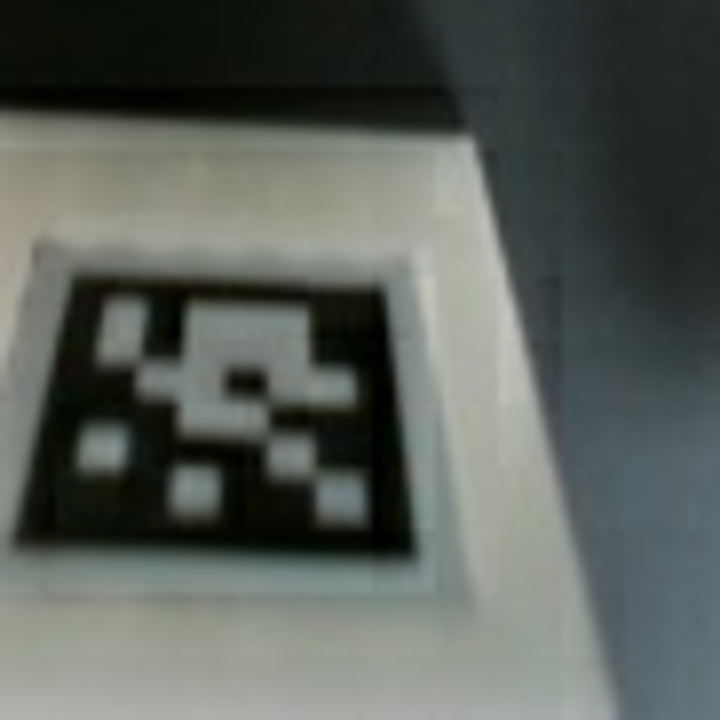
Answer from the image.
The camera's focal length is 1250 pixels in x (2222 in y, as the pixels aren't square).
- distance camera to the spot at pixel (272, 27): 9.1 centimetres
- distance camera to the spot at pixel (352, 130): 9.3 centimetres
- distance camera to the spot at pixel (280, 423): 6.3 centimetres
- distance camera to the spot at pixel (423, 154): 9.0 centimetres
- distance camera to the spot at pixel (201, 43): 9.1 centimetres
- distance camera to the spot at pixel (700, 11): 9.3 centimetres
